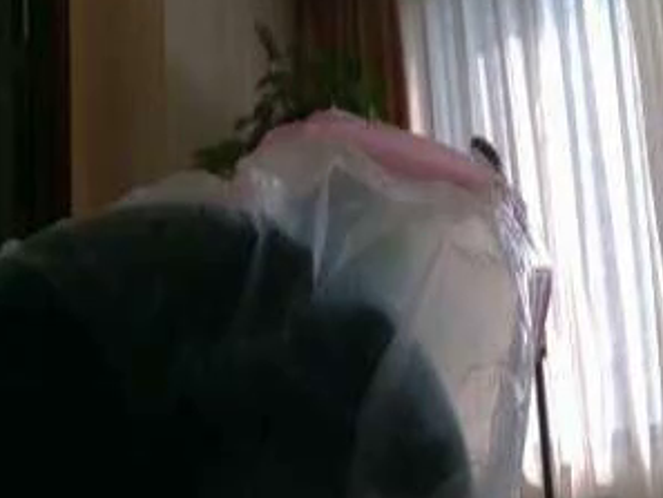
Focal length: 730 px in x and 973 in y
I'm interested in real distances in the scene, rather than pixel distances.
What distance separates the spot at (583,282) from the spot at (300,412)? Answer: Around 2.693 m, point to point.
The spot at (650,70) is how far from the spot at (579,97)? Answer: That's roughly 0.281 m.
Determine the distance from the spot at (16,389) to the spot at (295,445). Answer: Somewhere around 0.073 m.
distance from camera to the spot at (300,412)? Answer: 0.206 m from the camera.
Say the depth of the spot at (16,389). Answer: The camera is 0.196 m from the spot at (16,389).
